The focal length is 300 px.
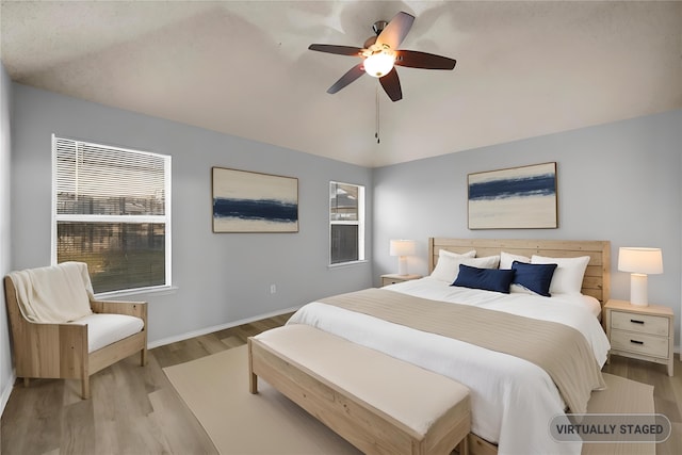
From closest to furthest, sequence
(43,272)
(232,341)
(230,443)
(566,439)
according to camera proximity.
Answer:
(566,439) < (230,443) < (43,272) < (232,341)

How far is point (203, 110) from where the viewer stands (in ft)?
10.6

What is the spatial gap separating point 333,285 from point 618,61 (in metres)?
4.22

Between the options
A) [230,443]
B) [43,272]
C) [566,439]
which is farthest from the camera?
[43,272]

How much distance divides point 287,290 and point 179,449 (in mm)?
2649

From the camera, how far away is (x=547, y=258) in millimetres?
3346

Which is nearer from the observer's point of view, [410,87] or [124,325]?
[124,325]

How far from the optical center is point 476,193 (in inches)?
164

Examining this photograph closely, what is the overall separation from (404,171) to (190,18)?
362 cm

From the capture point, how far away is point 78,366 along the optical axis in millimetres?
2152

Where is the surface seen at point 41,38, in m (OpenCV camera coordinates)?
(-2.11, -1.33, 2.11)

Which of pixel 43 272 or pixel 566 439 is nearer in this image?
pixel 566 439

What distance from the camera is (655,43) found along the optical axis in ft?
7.75

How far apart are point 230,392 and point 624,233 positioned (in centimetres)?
412

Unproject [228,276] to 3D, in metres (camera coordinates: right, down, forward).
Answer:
(-1.40, 0.61, 3.73)

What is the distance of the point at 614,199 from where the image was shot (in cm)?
321

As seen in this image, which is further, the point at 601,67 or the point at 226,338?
the point at 226,338

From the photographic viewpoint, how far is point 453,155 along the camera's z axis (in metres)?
4.43

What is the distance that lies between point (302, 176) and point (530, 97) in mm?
2984

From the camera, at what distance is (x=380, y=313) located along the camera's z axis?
95.3 inches

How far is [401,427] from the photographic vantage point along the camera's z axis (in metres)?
1.30

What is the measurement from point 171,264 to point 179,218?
51 centimetres

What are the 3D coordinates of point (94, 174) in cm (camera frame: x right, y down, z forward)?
(-239, -52, 290)
